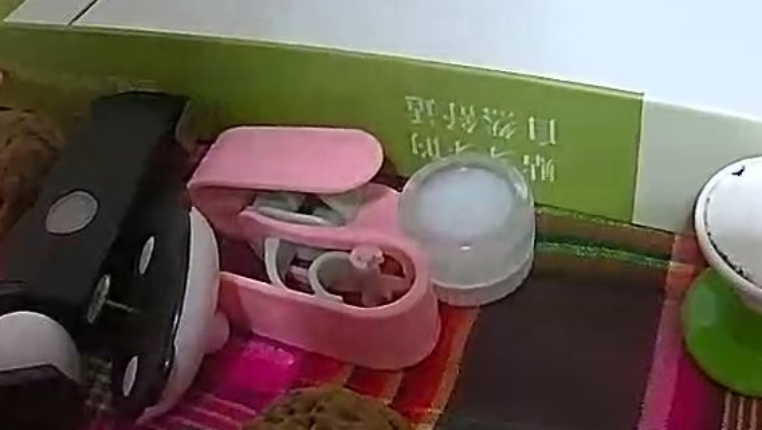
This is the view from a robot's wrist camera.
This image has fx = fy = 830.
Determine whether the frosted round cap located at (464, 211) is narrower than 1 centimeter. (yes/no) No
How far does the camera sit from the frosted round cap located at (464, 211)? About 0.161 meters
